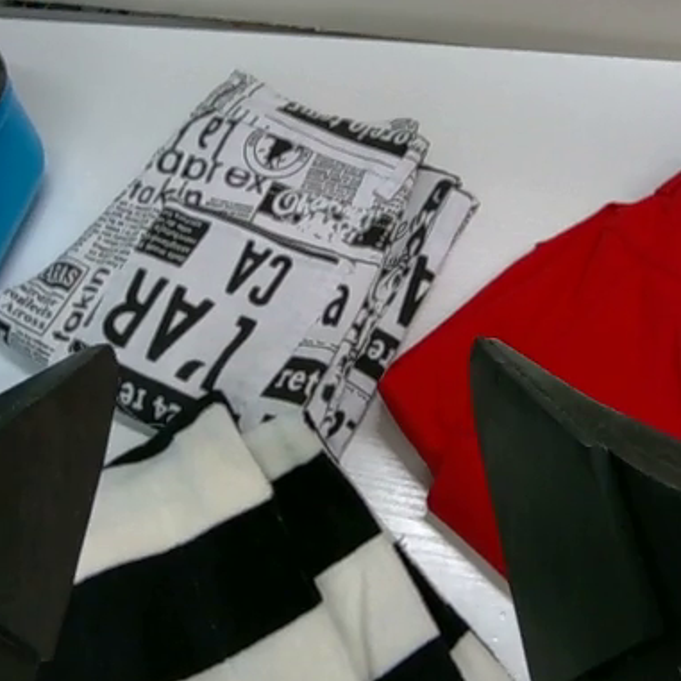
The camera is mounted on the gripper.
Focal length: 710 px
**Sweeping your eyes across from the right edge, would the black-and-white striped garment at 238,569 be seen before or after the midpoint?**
after

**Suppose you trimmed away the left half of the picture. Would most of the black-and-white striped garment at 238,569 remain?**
no

